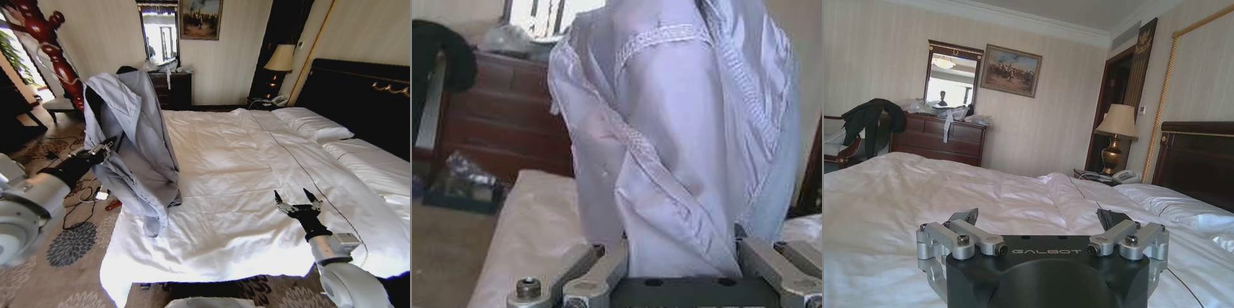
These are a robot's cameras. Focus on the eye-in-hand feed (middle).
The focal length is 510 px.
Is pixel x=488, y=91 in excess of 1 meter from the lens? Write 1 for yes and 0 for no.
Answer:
1
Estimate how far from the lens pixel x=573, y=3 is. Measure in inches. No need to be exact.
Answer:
Roughly 137 inches from the viewpoint.
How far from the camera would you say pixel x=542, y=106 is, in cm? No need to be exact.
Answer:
Looks like 320 centimeters.
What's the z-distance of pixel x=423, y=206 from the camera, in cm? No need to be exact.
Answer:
296 centimeters.
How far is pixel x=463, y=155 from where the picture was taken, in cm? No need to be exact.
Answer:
The camera is 324 centimeters from pixel x=463, y=155.
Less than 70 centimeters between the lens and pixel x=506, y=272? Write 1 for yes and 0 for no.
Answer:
0
